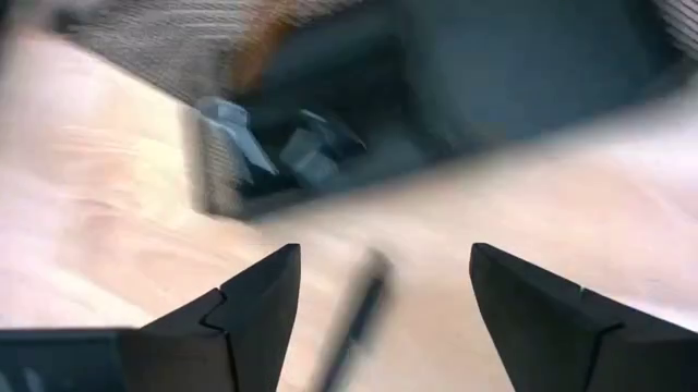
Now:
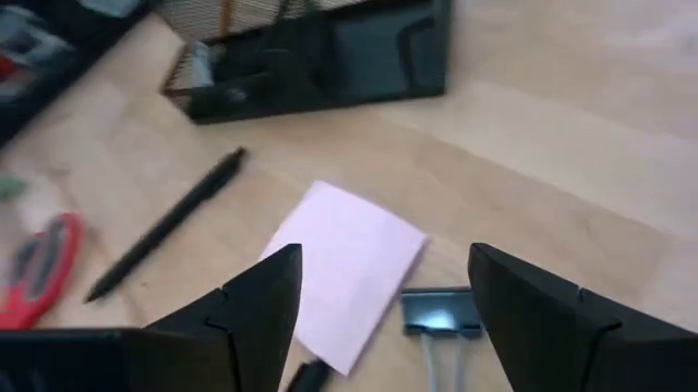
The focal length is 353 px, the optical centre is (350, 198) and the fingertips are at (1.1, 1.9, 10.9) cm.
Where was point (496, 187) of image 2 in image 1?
out of view
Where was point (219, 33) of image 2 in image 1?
[253, 85]
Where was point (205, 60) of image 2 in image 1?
[245, 126]
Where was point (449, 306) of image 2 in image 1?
out of view
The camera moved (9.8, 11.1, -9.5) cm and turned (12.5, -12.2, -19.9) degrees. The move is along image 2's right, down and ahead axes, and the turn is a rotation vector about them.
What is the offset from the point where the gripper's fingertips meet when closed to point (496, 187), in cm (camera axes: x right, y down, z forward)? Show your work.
In image 1: out of view, so can't triangulate
Depth by eye ≈ 17.2 cm
Right of the camera = (x - centre x) × depth / focal length = (496 - 350) × 17.2 / 353 = 7.1 cm
Down from the camera = (y - centre y) × depth / focal length = (187 - 198) × 17.2 / 353 = -0.5 cm
Offset = (right, down, depth) - fingertips = (7.1, -0.5, 17.2) - (1.1, 1.9, 10.9) = (6.0, -2.4, 6.3) cm
Between the fingers? no
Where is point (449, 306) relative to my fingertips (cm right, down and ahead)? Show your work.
In image 1: out of view, so can't triangulate
Depth by eye ≈ 14.7 cm
Right of the camera = (x - centre x) × depth / focal length = (449 - 350) × 14.7 / 353 = 4.1 cm
Down from the camera = (y - centre y) × depth / focal length = (306 - 198) × 14.7 / 353 = 4.5 cm
Offset = (right, down, depth) - fingertips = (4.1, 4.5, 14.7) - (1.1, 1.9, 10.9) = (3.0, 2.6, 3.8) cm
Between the fingers? no
